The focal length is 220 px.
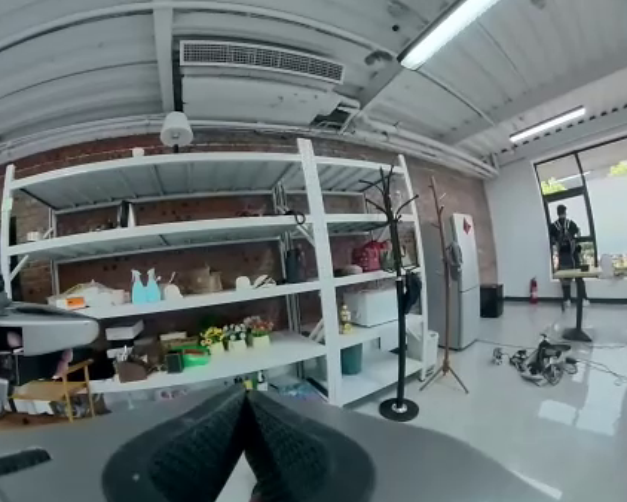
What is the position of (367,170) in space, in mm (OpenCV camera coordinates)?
(461, -668, 1884)

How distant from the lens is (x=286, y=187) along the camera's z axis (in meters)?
2.037

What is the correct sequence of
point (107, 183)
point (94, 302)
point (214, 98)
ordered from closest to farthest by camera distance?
point (94, 302) → point (107, 183) → point (214, 98)

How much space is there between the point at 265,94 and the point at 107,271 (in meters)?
1.909

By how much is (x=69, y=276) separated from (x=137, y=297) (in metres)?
0.934

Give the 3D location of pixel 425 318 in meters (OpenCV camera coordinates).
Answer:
(0.988, 0.552, 1.877)

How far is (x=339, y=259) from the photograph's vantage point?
7.544 ft

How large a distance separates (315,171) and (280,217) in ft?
1.443

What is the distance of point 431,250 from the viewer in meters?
2.582

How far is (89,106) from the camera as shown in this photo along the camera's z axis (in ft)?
4.019

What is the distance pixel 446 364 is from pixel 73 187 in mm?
3107

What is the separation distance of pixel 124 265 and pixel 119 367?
909 mm

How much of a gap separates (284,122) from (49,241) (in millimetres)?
2132

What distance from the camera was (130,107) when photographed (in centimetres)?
148.1

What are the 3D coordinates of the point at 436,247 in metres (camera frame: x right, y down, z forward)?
(1.385, -0.063, 2.520)

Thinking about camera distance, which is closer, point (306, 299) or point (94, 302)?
point (94, 302)

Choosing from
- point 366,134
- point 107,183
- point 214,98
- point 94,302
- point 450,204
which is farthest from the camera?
point 450,204

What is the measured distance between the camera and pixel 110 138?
4.505 feet

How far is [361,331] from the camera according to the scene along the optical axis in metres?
1.618

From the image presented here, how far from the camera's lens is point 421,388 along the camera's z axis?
5.559 feet

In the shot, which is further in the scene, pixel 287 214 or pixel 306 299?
pixel 306 299

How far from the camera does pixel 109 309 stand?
2.620 ft

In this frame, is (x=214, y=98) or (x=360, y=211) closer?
(x=214, y=98)
